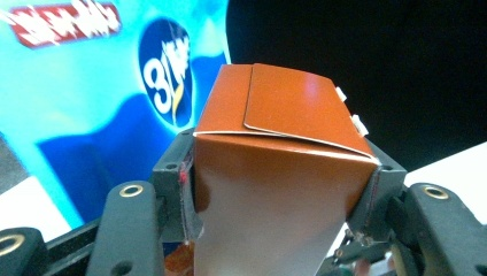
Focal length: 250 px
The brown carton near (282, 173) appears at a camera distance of 0.08 m.
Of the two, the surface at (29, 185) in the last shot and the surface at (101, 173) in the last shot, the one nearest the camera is the surface at (101, 173) in the last shot.
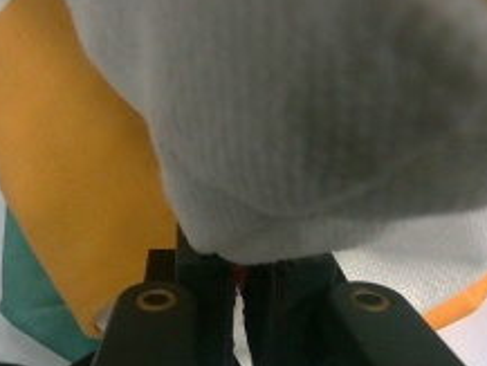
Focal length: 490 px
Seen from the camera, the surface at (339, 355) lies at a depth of 0.07 m.
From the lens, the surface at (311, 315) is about 0.08 m away.
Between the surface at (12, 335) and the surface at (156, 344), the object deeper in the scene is the surface at (12, 335).
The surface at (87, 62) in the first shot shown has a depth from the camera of 0.09 m.
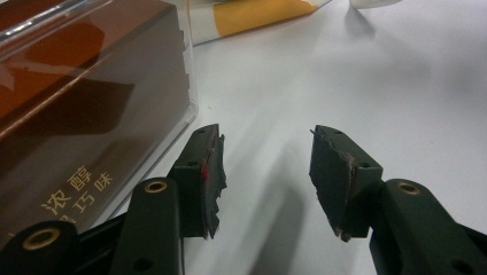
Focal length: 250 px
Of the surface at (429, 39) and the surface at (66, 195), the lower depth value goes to the surface at (66, 195).
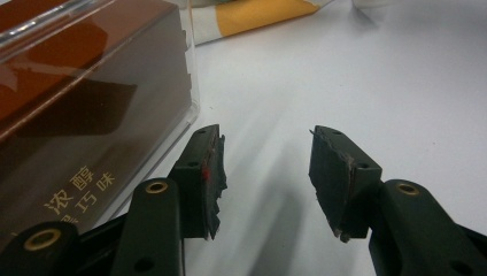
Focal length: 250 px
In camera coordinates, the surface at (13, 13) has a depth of 0.08 m.
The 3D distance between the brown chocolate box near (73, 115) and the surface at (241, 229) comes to 0.08 m.
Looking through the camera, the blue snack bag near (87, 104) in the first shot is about 0.09 m away.
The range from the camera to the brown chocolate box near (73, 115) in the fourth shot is 0.07 m.
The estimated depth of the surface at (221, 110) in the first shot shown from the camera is 0.09 m.
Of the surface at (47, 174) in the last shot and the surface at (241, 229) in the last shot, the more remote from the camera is the surface at (241, 229) in the last shot.
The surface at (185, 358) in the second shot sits 0.06 m from the camera.
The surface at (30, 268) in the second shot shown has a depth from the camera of 0.16 m.
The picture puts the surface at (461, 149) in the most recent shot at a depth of 0.14 m.
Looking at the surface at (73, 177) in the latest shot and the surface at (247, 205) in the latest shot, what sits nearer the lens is the surface at (73, 177) in the latest shot.
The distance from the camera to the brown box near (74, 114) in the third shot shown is 0.07 m.
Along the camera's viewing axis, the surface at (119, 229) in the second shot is 0.13 m out.
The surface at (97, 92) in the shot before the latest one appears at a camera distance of 0.07 m.
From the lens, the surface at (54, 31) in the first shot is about 0.08 m away.
